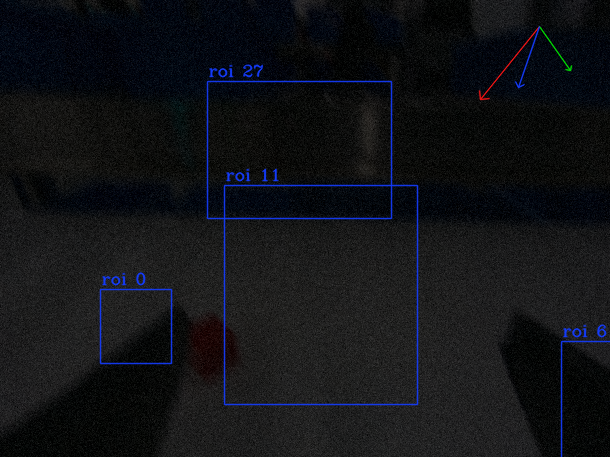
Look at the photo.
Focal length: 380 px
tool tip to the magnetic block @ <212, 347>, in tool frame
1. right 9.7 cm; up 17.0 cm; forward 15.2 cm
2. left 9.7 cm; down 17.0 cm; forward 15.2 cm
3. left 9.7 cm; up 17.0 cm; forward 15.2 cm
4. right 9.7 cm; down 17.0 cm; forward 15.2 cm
2

